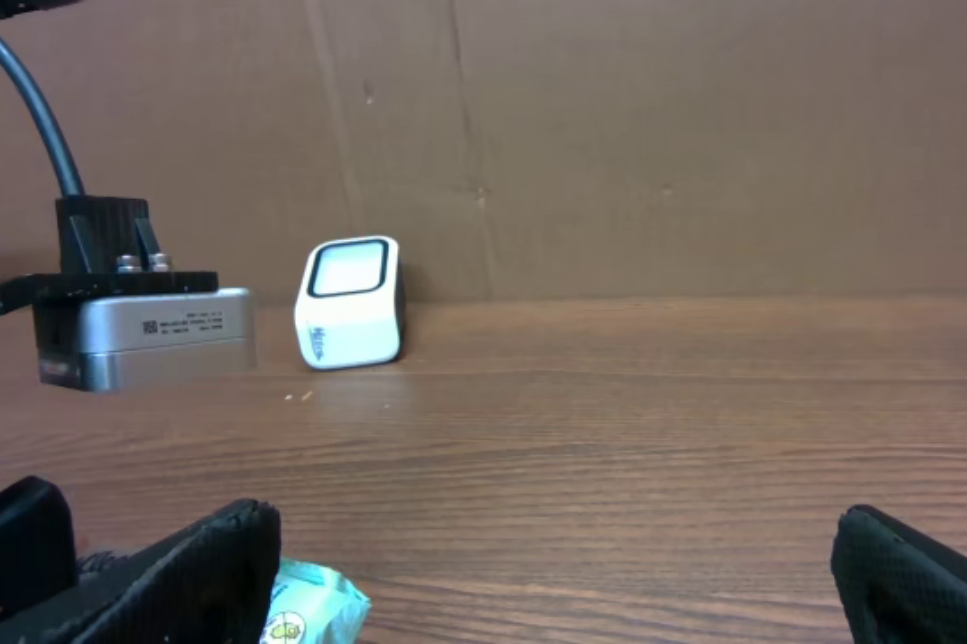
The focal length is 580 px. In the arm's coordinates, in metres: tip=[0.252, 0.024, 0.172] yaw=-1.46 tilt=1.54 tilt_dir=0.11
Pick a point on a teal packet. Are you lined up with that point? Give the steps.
Teal packet: pixel (319, 607)
Where the gripper would land if it went straight down: below the image
Gap right in the image ≈ -0.080 m
Gap up in the image ≈ 0.050 m
Image right, in the arm's axes = (cos(yaw), sin(yaw)) = (cos(-1.46), sin(-1.46)) = (0.111, -0.994)
Image up, in the arm's axes = (-sin(yaw), cos(yaw)) = (0.994, 0.111)
Move = gap right × image right + gap up × image up = -0.080 × (0.111, -0.994) + 0.050 × (0.994, 0.111) = (0.041, 0.085) m
New position = tip + move = (0.252, 0.024) + (0.041, 0.085) = (0.293, 0.109) m
Distance to move = √(0.041² + 0.085²) = 0.094 m
Lined up (within 0.02 m)? 0.094 ≥ 0.02, so no
